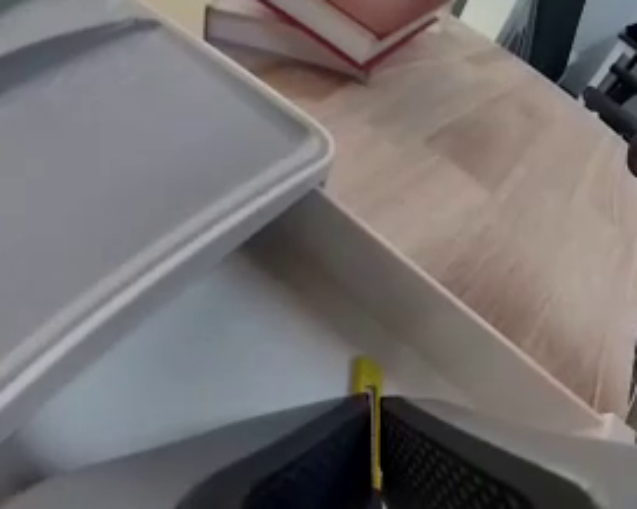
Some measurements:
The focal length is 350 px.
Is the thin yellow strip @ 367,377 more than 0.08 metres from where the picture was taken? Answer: yes
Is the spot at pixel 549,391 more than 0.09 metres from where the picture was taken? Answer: yes
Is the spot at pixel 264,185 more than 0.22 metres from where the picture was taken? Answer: no
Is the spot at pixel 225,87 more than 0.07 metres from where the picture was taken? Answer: yes
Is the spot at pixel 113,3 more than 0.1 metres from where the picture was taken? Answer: yes
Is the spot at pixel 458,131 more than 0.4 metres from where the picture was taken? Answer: no
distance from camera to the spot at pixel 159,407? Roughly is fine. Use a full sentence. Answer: The z-distance from the camera to the spot at pixel 159,407 is 0.14 metres.
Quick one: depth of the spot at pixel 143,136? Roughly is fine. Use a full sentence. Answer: The spot at pixel 143,136 lies at roughly 0.13 metres from the camera.
